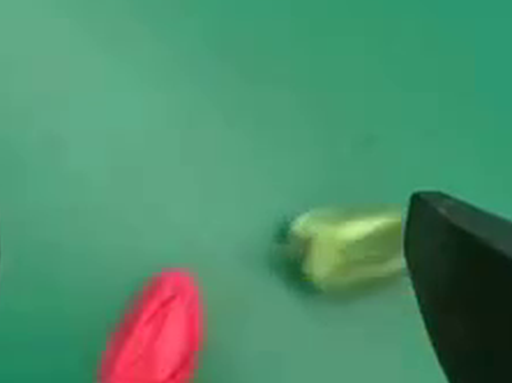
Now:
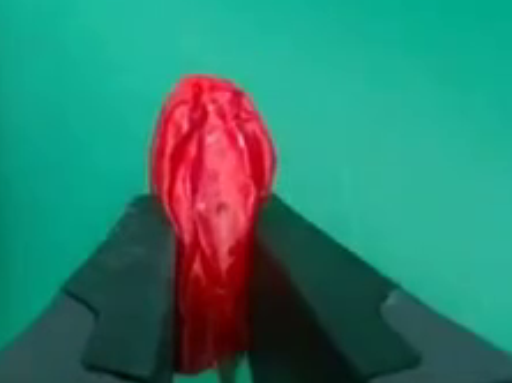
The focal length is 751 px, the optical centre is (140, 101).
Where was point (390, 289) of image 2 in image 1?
on the gripper
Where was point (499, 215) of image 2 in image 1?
[233, 160]
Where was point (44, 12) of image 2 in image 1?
out of view
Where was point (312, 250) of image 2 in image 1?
on the gripper
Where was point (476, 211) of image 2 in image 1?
[220, 154]
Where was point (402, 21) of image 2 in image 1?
[204, 22]
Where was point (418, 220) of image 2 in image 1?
[183, 153]
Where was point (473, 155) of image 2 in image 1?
[227, 119]
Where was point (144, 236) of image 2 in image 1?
on the gripper
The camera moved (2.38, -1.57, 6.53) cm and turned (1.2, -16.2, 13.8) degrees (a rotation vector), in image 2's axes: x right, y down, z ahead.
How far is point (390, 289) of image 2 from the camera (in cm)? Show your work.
In image 1: it moves with the camera, so can't triangulate
Estimated depth ≈ 7.2 cm
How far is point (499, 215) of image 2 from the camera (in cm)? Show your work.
In image 1: (233, 160)
Lens distortion: small
With the camera's turn undone = (233, 160) rotated by (-1.2, 16.2, -13.8) degrees = (476, 128)
Disparity in y = 128 − 215 = -87 px
Pixels from centre = 128 − 101 = 27 px
Depth = (focal length × move down − pixels from centre × move ahead) / disparity = (751 × (-1.57) − 27 × 6.53) / (-87) = (-1179.07 − 176.31) / (-87) = -1355.38 / (-87) = 15.6 cm
